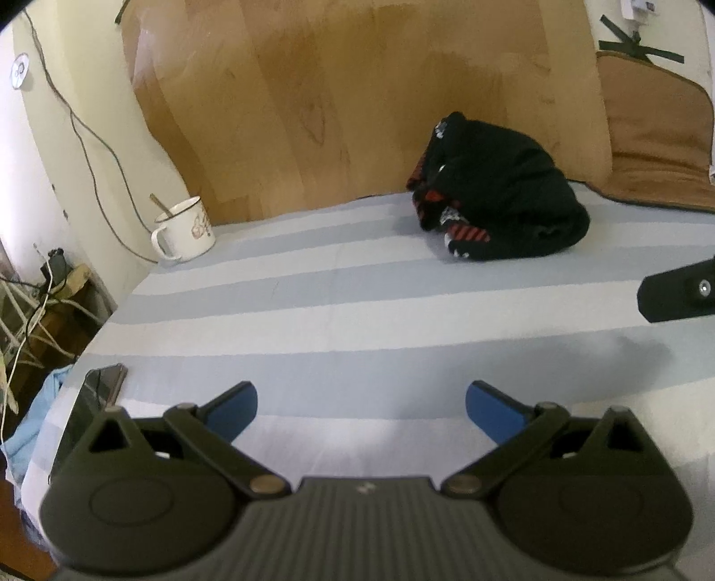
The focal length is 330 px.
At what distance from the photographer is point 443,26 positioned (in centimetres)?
33.8

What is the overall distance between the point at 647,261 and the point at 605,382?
0.182m

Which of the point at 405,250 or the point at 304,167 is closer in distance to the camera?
the point at 405,250

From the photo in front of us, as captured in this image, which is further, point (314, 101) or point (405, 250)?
point (314, 101)

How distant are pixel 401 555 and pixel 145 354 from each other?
0.363 meters

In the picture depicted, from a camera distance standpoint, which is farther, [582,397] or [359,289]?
[359,289]

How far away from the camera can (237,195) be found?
0.543m

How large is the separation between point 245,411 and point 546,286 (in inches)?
10.09

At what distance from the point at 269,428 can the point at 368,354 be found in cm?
9.1

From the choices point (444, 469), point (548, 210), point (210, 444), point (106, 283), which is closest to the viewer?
point (210, 444)

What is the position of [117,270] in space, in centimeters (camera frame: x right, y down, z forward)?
(-51.6, -7.7, 55.1)

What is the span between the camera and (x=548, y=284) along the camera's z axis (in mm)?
263

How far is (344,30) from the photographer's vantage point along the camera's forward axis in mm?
348

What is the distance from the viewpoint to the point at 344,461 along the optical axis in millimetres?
184

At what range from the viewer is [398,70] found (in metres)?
0.393

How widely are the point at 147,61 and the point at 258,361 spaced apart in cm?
52.6

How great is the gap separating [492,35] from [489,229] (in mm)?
328

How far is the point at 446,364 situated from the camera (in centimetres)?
22.5

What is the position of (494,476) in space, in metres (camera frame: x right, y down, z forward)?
(0.027, 0.036, 0.060)

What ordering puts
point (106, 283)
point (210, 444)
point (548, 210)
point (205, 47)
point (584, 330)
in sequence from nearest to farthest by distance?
point (210, 444)
point (584, 330)
point (548, 210)
point (205, 47)
point (106, 283)

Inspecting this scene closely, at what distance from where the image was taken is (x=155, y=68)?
35.0 centimetres

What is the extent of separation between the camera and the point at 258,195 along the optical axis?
1.777ft

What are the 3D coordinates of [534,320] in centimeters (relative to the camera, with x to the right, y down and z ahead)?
(13.1, 1.1, 23.6)
